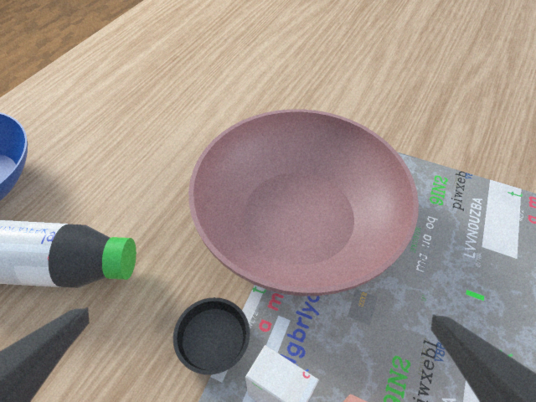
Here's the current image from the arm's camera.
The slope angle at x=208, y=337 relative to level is 0°.
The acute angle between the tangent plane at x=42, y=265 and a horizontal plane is 47°.
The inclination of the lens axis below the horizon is 54°.
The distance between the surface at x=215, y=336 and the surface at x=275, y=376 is 7.5 cm.
